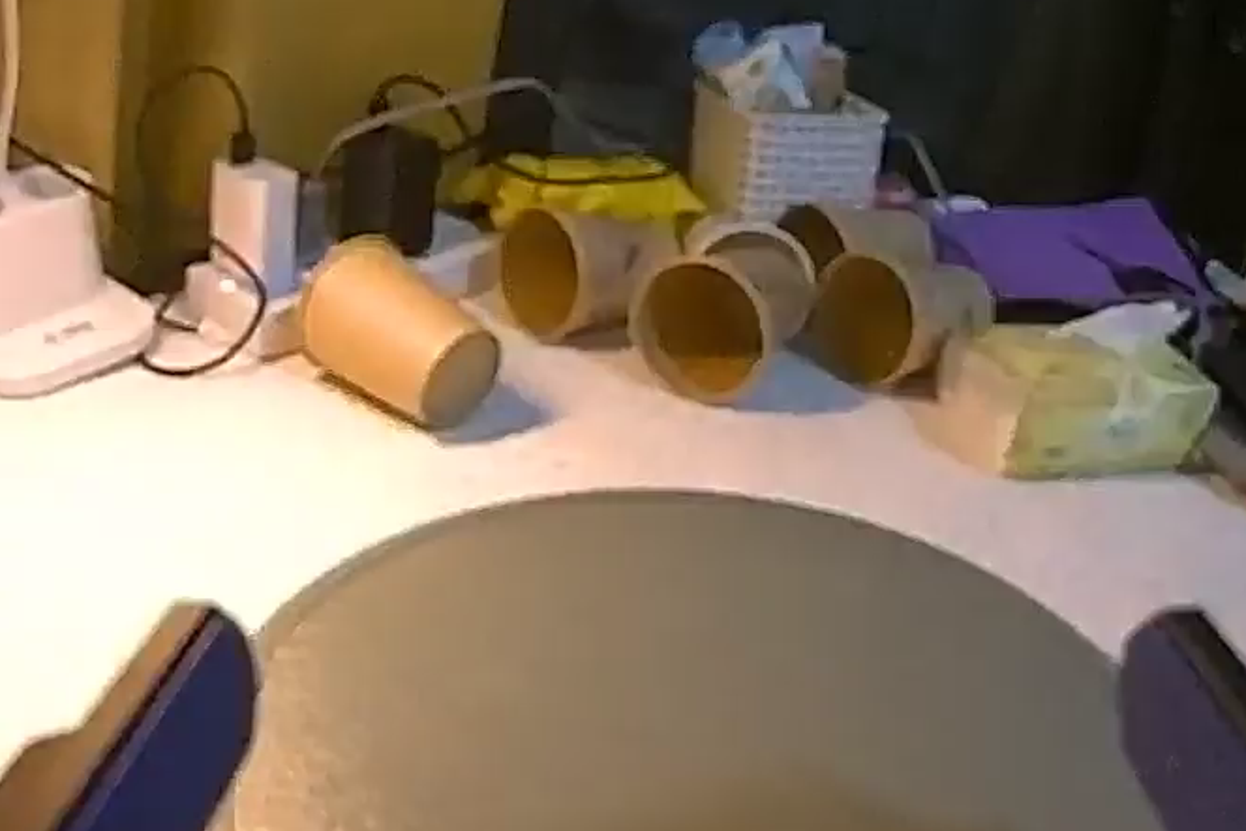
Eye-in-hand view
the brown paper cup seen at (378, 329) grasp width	6.0 cm
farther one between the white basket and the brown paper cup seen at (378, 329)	The white basket
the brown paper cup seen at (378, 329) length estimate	9.9 cm
